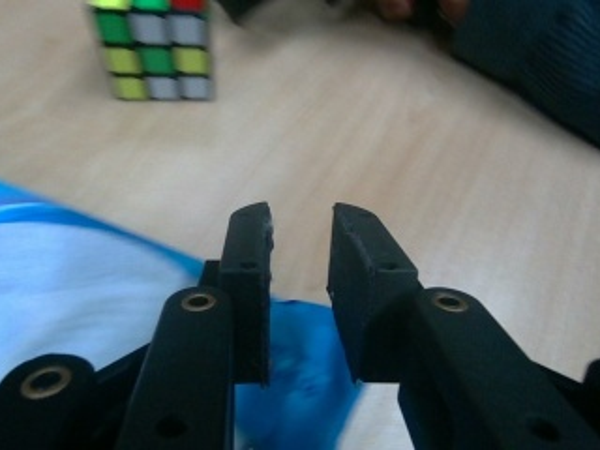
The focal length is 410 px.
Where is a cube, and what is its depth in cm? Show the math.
Position in the image: (150, 32)
Edges: (102, 50), (209, 50)
Size in the image = 209 - 102 = 107 px
Real size ≈ 5.6 cm
Depth = focal length × real size / size in the image = 410 × 5.6 / 107 = 21.5 cm
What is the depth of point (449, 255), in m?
0.199
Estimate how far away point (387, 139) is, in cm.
23.5
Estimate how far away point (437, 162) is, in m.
0.228
